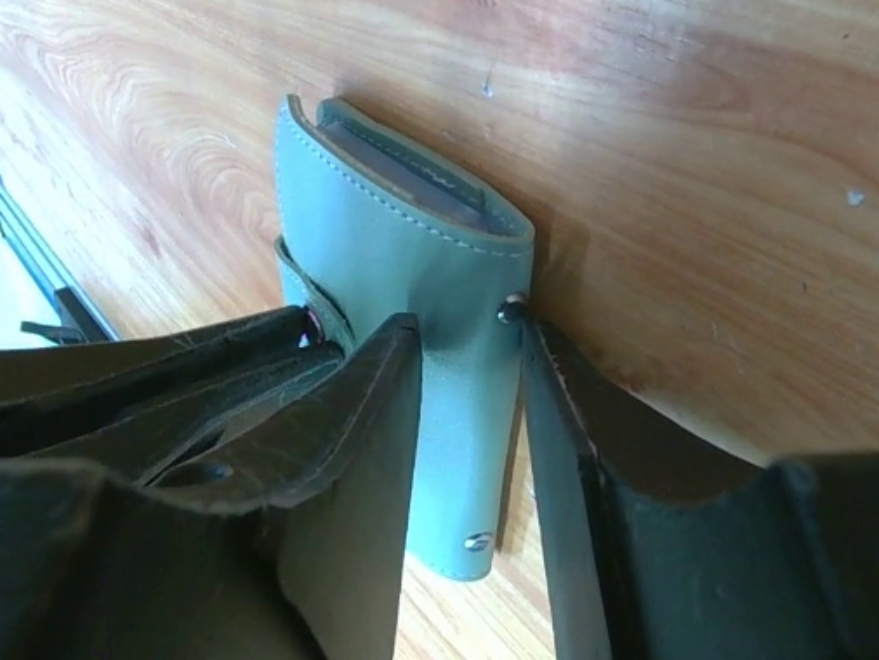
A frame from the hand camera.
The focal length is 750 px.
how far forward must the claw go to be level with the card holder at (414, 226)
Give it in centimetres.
1.0 centimetres

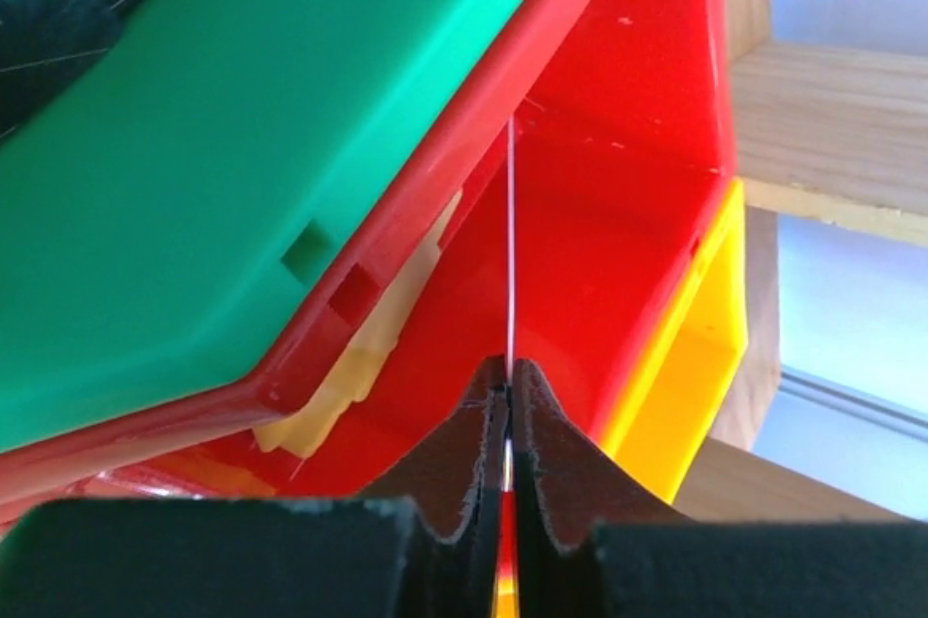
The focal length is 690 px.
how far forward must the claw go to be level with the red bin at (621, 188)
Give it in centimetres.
8.4 centimetres

